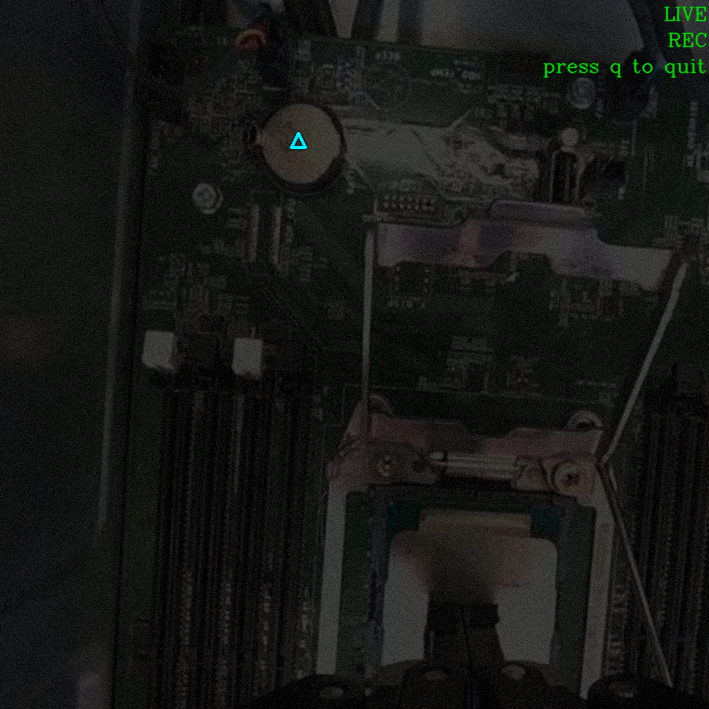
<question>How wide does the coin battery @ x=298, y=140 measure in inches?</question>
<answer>0.9</answer>
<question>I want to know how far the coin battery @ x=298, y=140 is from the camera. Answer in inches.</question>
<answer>6.1</answer>
